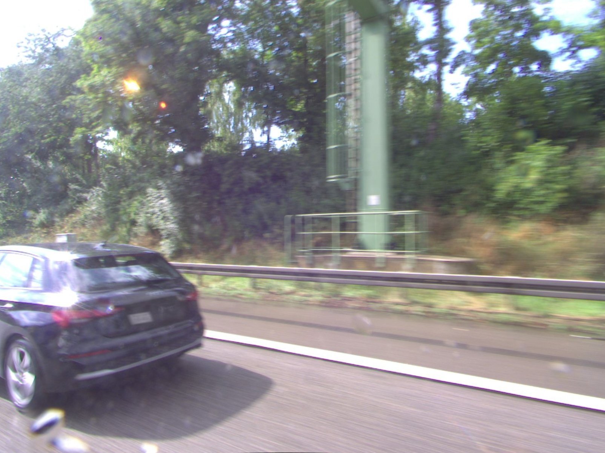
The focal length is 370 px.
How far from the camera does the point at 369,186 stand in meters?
10.3

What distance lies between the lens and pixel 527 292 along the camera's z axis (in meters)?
6.59

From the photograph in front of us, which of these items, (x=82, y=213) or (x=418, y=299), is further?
(x=82, y=213)

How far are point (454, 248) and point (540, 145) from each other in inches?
154

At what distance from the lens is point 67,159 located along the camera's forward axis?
3187 cm

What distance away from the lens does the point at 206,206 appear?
1558 cm

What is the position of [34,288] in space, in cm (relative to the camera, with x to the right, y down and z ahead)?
(-238, 53, 317)

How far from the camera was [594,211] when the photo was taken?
34.2ft

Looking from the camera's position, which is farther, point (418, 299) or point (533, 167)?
point (533, 167)

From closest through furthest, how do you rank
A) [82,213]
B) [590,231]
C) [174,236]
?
[590,231] < [174,236] < [82,213]

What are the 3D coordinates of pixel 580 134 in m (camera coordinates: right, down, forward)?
(9.09, -2.90, 12.72)

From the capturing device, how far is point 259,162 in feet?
53.0

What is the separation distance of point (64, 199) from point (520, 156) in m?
27.7

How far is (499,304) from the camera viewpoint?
7256 mm

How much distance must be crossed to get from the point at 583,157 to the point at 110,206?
72.4ft

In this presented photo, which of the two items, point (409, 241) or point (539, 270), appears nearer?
point (539, 270)

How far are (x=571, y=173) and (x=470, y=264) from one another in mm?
4663

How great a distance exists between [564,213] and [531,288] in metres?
5.25

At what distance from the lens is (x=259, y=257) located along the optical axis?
13.5m

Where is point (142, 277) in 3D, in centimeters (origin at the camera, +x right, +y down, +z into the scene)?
(-168, 51, 381)

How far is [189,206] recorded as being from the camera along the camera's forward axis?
15.7 meters

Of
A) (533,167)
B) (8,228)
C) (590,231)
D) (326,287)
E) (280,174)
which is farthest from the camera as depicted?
(8,228)

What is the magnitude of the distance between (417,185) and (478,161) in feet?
6.50
